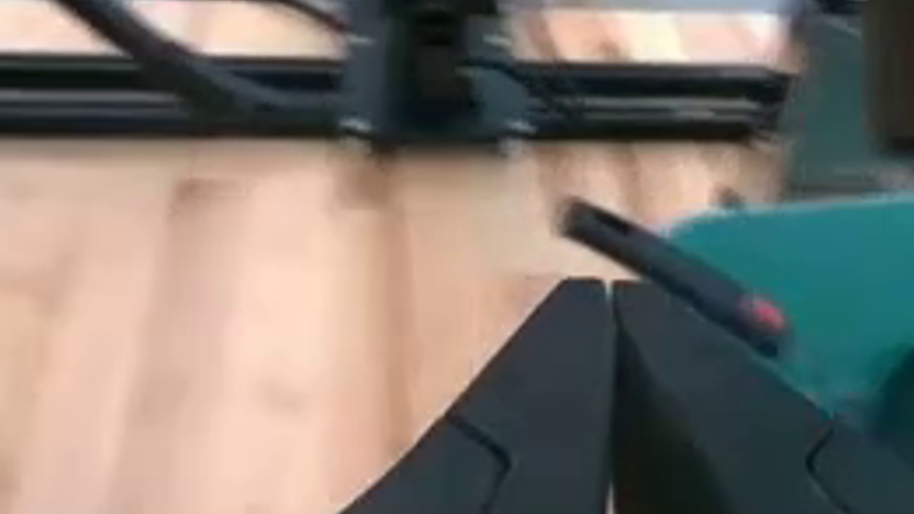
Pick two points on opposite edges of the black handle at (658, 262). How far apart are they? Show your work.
Real span ≈ 11.2 cm
Edge pixels: (565, 207), (782, 337)
Span in the image = √((782 − 565)² + (337 − 207)²) = 253 px
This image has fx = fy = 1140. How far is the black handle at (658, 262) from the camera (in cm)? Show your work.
Depth = focal length × real span / span in the image = 1140 × 11.2 / 253 = 50.5 cm
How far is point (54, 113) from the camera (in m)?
0.739
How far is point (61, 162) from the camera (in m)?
0.718
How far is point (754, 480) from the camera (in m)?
0.066
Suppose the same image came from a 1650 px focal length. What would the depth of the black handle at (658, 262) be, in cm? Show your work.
Depth = focal length × real span / span in the image = 1650 × 11.2 / 253 = 73.0 cm
